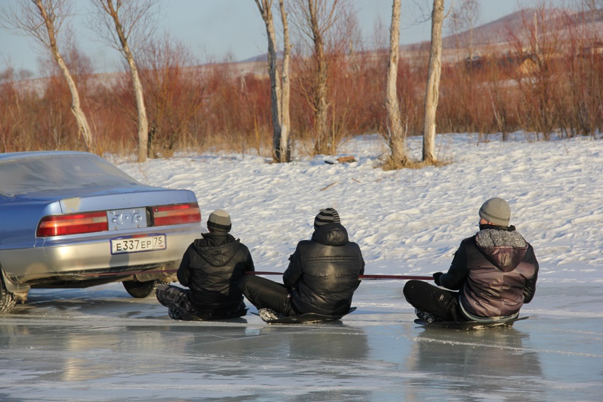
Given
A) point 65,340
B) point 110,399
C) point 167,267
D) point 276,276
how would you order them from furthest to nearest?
point 276,276, point 167,267, point 65,340, point 110,399

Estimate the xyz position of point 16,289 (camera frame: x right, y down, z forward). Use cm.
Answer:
(-256, 80, 1383)

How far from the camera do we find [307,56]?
4172 centimetres

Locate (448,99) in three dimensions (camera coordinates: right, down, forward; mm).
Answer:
(5111, -3535, 53687)

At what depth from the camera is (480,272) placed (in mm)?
11312

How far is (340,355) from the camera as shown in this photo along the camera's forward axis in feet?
33.7

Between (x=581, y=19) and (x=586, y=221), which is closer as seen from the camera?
(x=586, y=221)

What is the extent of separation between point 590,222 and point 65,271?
1015cm

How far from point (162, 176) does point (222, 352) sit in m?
29.4

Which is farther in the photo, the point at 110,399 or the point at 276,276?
the point at 276,276

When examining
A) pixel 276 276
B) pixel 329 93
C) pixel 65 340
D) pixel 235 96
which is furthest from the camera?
pixel 235 96

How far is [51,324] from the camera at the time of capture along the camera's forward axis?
13.6 meters

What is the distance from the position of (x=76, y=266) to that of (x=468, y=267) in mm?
3833

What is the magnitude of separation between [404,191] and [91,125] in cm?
3111

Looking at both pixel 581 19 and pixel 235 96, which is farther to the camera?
pixel 235 96

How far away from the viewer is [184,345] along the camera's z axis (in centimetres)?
1132

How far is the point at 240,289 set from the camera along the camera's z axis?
12977mm

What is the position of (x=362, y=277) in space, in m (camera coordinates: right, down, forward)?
(0.52, 0.64, 13.02)

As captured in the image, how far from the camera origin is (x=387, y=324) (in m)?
12.7

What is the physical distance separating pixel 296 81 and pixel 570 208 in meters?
21.9

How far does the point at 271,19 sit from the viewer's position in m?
39.3

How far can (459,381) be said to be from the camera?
8.71 m

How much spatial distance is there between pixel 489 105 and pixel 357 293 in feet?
105
